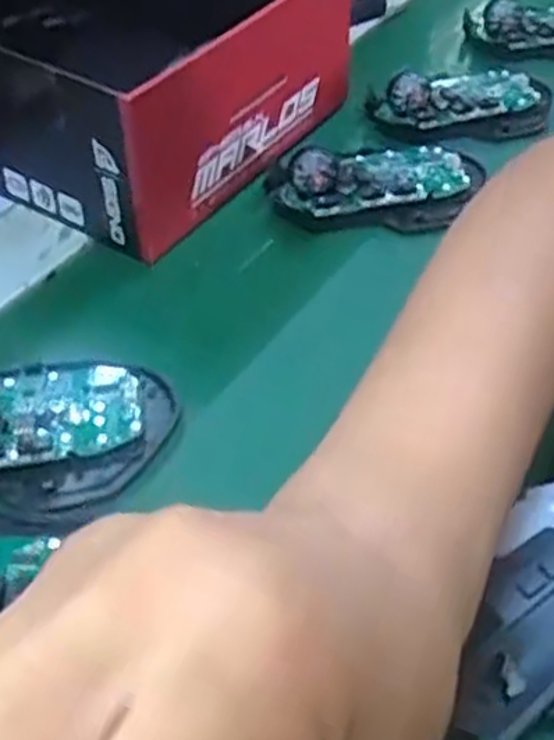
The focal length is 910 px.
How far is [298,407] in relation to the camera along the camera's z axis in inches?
16.91

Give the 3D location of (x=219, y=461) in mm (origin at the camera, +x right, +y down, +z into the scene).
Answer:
(-25, 41, 414)

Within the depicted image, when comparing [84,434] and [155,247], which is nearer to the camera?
[84,434]

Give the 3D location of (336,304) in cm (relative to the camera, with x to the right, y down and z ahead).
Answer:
(2.9, -3.2, 44.0)

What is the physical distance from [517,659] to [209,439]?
18.3cm

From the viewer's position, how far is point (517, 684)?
0.27m

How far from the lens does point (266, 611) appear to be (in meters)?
0.13

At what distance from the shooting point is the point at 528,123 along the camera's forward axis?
52.3 cm

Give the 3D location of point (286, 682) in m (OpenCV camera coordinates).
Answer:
(0.001, 0.041, 0.123)

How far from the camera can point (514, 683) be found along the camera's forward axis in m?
0.28

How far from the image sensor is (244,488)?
0.42 m

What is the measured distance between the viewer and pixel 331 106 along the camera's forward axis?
51.8 cm

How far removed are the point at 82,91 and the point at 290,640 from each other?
321 millimetres

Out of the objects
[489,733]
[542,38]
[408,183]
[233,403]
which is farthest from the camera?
[542,38]

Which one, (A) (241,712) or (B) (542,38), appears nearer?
(A) (241,712)

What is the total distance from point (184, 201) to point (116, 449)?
147 millimetres

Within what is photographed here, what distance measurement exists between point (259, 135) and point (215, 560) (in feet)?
1.22

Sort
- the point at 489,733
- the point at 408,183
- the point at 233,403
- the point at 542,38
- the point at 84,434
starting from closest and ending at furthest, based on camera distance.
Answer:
the point at 489,733
the point at 84,434
the point at 233,403
the point at 408,183
the point at 542,38

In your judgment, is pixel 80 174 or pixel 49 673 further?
pixel 80 174

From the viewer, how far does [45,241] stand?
1.474 feet

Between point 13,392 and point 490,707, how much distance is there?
0.22m

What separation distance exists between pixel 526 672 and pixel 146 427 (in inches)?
6.66

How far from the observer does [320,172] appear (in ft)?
1.49
